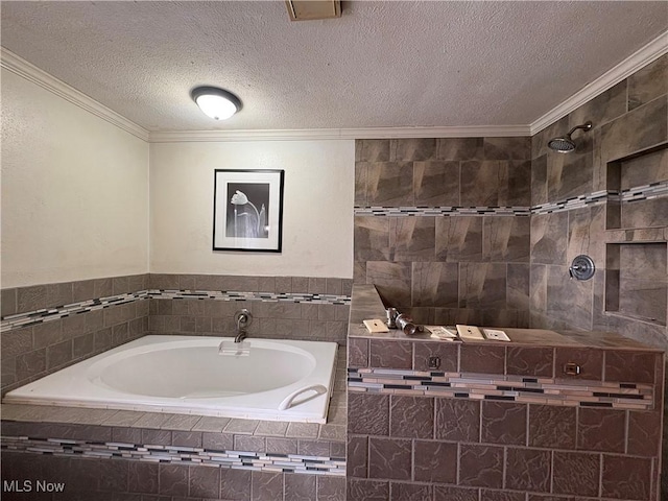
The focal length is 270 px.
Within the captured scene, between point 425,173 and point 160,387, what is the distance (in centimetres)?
256

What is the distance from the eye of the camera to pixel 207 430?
1185mm

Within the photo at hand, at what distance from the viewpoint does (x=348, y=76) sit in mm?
1445

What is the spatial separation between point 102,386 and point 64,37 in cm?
173

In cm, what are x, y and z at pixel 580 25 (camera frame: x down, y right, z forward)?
(-91, 99, 109)

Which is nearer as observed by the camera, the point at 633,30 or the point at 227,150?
the point at 633,30

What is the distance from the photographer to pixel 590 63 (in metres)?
1.31

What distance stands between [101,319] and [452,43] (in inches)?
105

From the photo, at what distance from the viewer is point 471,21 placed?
108 cm

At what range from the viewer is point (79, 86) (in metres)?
1.60

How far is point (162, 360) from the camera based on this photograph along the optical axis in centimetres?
204

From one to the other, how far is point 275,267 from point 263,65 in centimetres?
140

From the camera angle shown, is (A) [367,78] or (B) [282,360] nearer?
(A) [367,78]

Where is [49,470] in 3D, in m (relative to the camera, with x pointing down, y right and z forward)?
(0.99, -1.28, 1.22)

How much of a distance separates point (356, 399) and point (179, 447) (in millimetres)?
850

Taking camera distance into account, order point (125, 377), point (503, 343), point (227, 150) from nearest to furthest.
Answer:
1. point (503, 343)
2. point (125, 377)
3. point (227, 150)

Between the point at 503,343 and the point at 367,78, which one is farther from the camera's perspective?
the point at 367,78

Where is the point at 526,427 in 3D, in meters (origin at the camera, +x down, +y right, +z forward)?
(0.61, 0.66, 0.93)

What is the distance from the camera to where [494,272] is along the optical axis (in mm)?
2088

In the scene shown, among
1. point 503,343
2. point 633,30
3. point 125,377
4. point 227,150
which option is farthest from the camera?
point 227,150

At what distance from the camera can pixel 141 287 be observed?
2221 mm

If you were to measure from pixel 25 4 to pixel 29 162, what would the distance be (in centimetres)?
77

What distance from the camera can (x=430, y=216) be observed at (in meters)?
2.12
